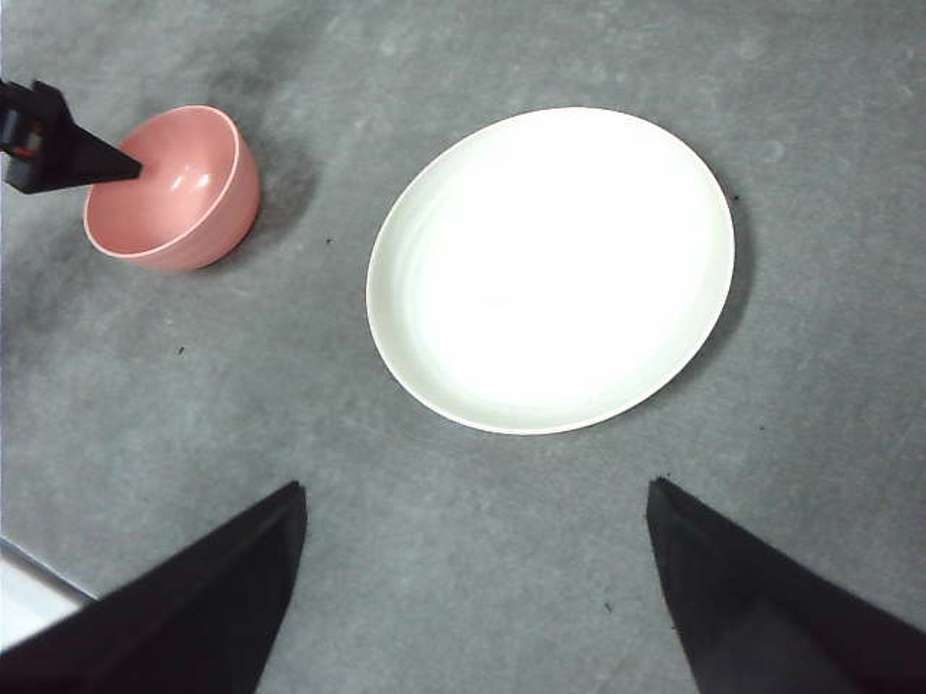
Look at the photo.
the white plate breadth - 20.0 centimetres
the bowl at (x=175, y=217) depth (from camera) - 47.9 centimetres
